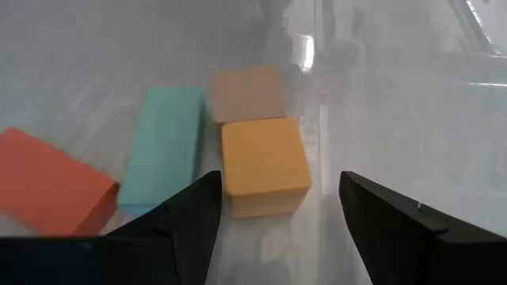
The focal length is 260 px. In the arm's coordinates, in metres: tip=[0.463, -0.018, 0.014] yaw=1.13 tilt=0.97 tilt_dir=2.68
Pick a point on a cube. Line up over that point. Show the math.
Cube: pixel (268, 180)
Where the gripper would land: (277, 185)
Error right in the picture: about -0.006 m
Error up in the picture: about -0.007 m
Picture right, in the arm's axes = (cos(yaw), sin(yaw)) = (cos(1.13), sin(1.13)) = (0.427, 0.904)
Picture up, in the arm's axes = (-sin(yaw), cos(yaw)) = (-0.904, 0.427)
Move = error right * picture right + error up * picture up = -0.006 * (0.427, 0.904) + (-0.007) * (-0.904, 0.427) = (0.004, -0.008) m
Target = tip + move = (0.463, -0.018) + (0.004, -0.008) = (0.467, -0.026) m
Distance to move = sqrt(0.004^2 + (-0.008)^2) = 0.009 m
Lined up to begin with (within 0.02 m)? 0.009 < 0.02, so yes
